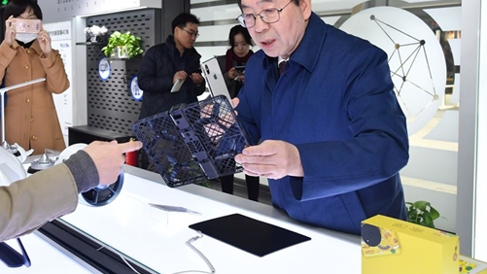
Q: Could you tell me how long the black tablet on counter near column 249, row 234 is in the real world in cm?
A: 25 cm
